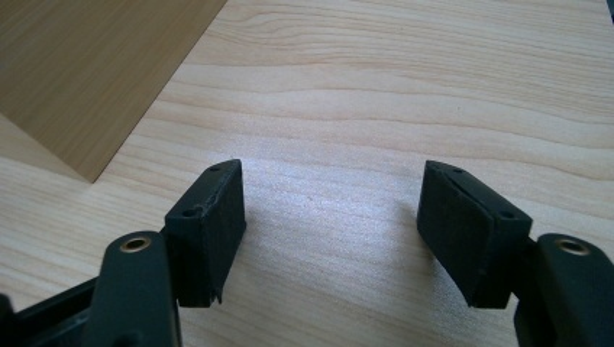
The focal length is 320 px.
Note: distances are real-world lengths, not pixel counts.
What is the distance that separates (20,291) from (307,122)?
108 mm

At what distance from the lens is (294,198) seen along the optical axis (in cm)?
11.0

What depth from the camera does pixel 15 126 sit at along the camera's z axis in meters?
0.084

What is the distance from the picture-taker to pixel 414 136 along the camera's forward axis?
4.86 inches

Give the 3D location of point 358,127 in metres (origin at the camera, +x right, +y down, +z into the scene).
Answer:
(0.021, -0.018, 0.126)

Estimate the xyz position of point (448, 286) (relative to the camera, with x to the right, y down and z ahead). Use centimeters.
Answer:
(4.3, 3.5, 9.6)

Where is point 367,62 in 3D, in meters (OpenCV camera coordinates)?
(0.028, -0.051, 0.144)

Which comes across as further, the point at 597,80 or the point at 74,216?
the point at 597,80

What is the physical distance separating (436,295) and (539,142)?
77 millimetres

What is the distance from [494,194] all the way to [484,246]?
0.52 inches

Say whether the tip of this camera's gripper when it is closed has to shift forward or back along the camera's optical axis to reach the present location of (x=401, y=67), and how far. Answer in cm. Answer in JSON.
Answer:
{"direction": "forward", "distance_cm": 3.0}

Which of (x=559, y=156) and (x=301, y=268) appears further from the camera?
(x=559, y=156)

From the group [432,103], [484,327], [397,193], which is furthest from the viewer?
[432,103]

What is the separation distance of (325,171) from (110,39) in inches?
3.35

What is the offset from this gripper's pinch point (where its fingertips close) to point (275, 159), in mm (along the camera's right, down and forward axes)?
(-20, -12, 6)

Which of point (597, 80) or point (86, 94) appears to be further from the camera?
point (597, 80)

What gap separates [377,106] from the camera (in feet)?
0.430

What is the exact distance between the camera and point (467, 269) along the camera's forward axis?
70 mm

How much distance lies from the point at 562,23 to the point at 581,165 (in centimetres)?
8.7

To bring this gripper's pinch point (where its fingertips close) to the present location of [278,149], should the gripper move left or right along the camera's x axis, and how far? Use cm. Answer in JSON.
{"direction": "left", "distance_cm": 1.9}

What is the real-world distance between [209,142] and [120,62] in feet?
0.134

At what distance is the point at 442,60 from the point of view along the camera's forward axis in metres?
0.145

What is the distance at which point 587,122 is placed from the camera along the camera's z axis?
0.127 meters

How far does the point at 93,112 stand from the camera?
105mm

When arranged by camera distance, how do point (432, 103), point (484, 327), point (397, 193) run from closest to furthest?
point (484, 327)
point (397, 193)
point (432, 103)

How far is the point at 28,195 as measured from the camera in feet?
0.362

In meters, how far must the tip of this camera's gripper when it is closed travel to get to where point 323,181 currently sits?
0.005
